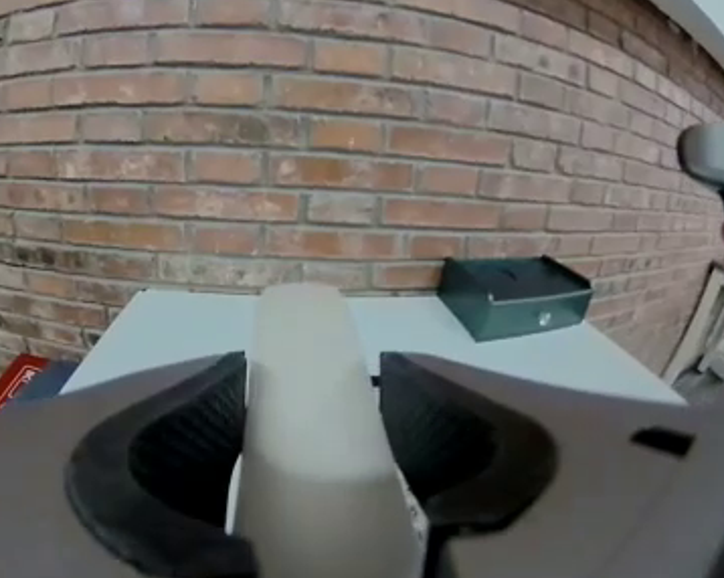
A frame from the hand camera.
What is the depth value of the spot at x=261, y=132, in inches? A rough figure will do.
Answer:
About 15 in.
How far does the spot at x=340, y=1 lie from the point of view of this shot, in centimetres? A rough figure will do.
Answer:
About 31 cm.
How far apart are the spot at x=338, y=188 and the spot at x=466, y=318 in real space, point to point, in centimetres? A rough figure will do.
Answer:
About 30 cm.
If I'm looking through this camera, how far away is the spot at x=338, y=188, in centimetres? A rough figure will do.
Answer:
About 46 cm.
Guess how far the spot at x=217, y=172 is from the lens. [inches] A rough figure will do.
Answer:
About 16 in.
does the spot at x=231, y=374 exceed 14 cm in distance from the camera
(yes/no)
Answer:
No.
